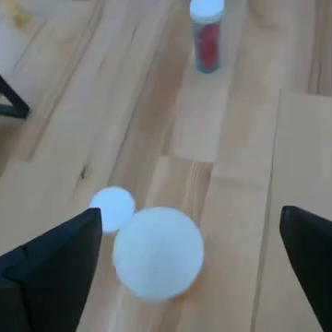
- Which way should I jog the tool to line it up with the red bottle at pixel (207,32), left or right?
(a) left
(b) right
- b
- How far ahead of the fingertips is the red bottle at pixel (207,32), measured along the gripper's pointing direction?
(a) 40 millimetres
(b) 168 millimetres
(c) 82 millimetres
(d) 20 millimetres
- b
